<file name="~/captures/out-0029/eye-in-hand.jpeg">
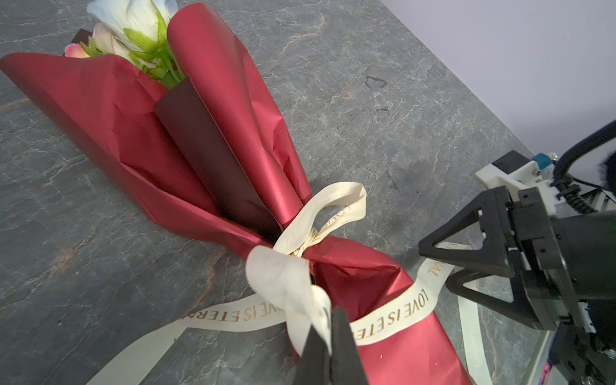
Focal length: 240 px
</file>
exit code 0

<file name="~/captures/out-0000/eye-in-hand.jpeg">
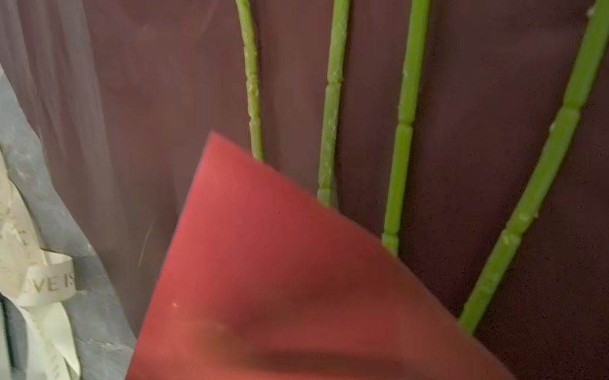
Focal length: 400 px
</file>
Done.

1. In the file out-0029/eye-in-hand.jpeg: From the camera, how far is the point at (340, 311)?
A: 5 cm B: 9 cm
B: 9 cm
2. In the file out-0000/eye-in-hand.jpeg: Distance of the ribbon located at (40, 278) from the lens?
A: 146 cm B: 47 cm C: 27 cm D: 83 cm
C: 27 cm
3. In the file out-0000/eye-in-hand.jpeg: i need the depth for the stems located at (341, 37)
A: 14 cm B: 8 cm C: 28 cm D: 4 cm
A: 14 cm
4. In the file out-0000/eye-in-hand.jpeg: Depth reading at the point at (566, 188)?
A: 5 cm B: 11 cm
B: 11 cm
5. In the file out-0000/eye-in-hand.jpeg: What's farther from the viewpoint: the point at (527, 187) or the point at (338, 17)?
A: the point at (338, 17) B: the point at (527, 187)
A: the point at (338, 17)
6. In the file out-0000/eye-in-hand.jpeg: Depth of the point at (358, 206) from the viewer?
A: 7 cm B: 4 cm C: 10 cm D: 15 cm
D: 15 cm
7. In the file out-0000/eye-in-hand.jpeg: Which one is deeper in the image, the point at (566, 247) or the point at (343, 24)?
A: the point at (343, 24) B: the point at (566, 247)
A: the point at (343, 24)
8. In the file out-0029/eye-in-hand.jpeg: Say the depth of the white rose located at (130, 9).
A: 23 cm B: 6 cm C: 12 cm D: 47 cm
A: 23 cm
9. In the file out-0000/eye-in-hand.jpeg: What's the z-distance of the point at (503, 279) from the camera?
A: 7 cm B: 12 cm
B: 12 cm
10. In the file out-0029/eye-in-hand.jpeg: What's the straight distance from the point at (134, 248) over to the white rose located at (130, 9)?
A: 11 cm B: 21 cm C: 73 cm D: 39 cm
B: 21 cm
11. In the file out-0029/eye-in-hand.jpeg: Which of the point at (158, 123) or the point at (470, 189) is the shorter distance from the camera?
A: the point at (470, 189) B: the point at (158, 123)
B: the point at (158, 123)
